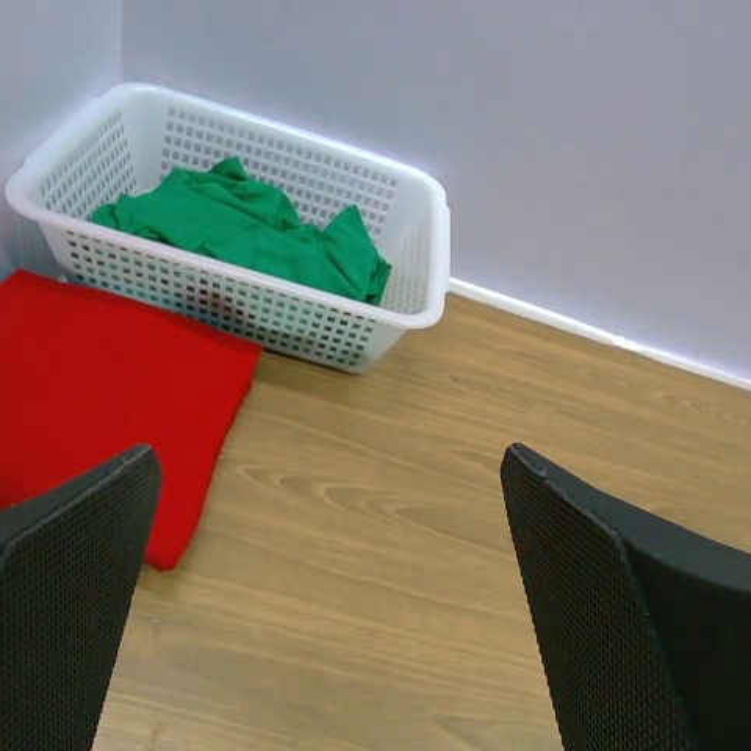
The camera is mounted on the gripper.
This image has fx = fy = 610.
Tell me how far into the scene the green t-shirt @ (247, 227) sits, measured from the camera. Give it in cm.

61.6 cm

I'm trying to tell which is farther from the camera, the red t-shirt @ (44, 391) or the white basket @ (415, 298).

The white basket

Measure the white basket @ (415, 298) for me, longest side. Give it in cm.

35.5 cm

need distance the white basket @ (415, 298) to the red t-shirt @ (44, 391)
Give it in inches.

11.7 in

